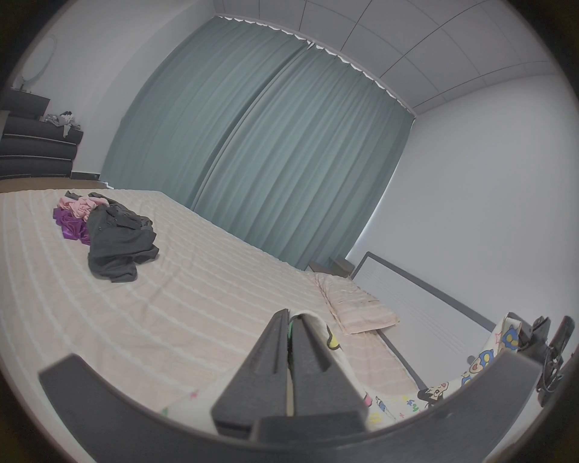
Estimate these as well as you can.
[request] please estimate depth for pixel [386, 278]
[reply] 1.05 meters
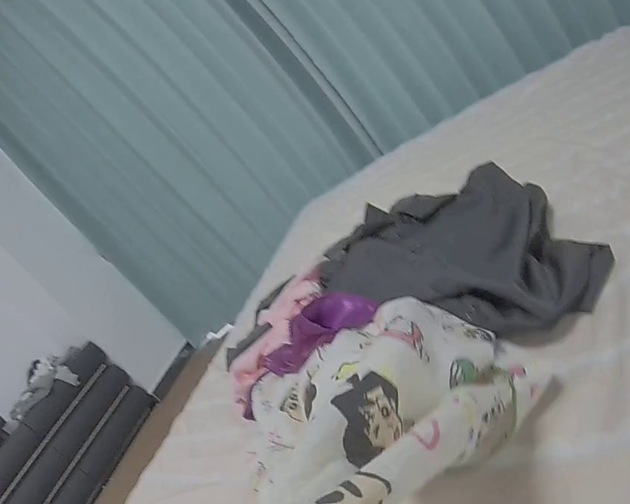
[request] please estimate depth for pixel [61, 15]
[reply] 1.46 meters
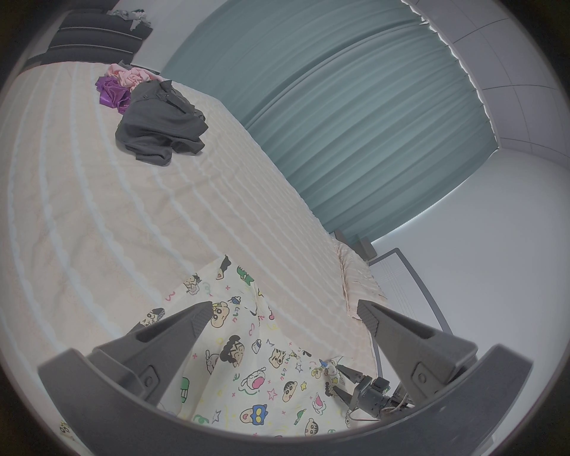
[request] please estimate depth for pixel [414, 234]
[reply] 1.17 meters
